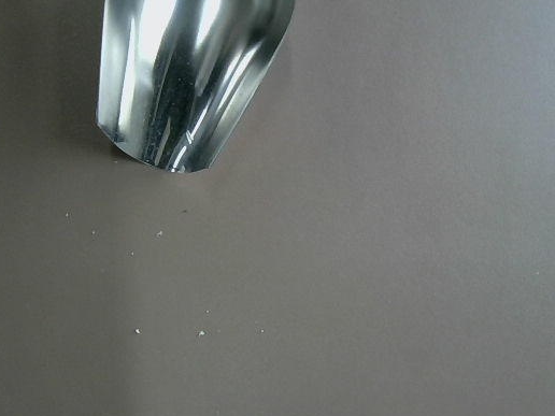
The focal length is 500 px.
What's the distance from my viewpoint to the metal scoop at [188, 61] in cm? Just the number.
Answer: 27.5
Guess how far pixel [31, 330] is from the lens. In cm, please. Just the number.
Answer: 29.8
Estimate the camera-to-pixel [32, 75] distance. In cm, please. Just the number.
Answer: 29.0
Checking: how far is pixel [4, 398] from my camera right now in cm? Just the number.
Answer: 29.8
